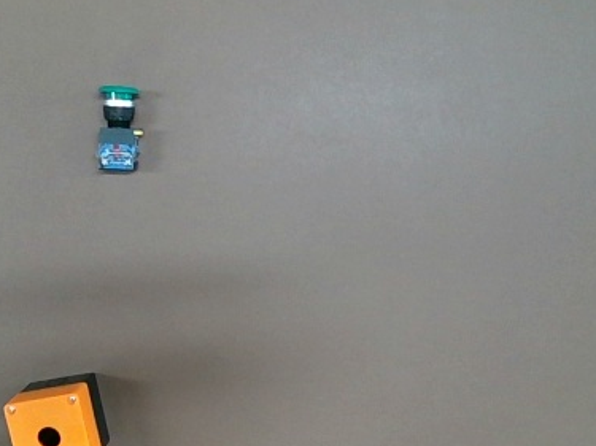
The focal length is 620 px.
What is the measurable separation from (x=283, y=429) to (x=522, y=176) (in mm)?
352

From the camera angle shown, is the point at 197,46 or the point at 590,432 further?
the point at 590,432

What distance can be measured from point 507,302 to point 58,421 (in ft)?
1.498

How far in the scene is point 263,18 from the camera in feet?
1.954

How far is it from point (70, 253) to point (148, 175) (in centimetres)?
11.1

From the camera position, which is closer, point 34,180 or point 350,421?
point 34,180

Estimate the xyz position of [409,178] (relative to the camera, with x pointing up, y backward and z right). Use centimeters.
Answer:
(4.3, -61.7, 10.9)

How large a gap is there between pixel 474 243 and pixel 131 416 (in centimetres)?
39.4

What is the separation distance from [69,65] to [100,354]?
0.947 feet

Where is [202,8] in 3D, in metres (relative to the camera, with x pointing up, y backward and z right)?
(0.204, -0.592, -0.092)

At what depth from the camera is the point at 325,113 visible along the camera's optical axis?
607 millimetres

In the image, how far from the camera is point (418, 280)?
626 mm

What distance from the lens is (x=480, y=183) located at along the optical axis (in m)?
0.622

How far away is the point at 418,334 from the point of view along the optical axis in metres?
0.631

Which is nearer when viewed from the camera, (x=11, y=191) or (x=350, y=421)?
(x=11, y=191)

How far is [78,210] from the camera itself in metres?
0.600

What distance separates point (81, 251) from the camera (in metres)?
0.604

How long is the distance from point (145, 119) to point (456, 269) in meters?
0.343

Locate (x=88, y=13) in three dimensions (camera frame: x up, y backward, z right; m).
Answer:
(0.200, -0.585, -0.201)

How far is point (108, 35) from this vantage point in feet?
1.929

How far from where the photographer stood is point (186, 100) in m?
0.598
